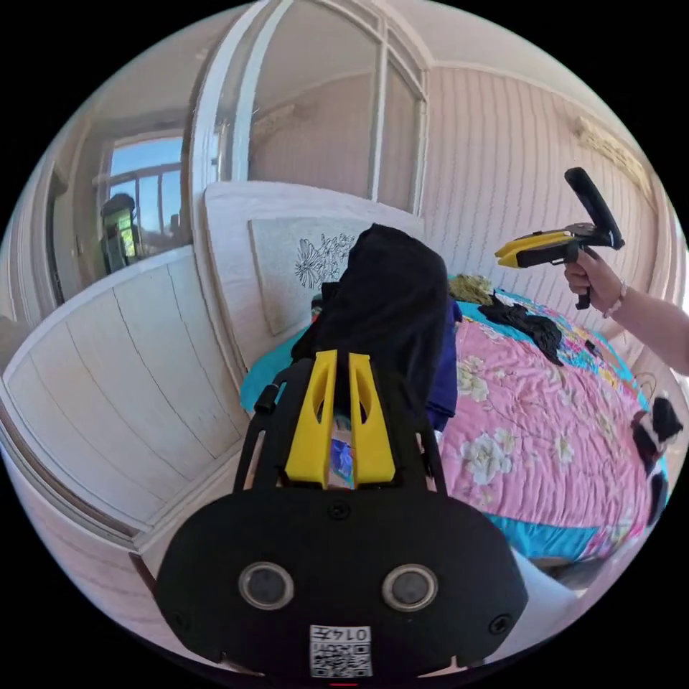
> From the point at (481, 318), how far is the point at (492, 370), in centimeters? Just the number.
53.3
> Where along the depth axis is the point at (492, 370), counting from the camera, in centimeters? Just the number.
63.9
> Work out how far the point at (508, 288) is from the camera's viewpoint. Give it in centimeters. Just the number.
160.2
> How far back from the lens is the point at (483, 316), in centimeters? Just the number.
104.5
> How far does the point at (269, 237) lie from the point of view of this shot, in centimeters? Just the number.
59.6
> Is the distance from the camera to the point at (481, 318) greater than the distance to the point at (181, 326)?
yep
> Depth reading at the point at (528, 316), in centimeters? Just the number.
104.0
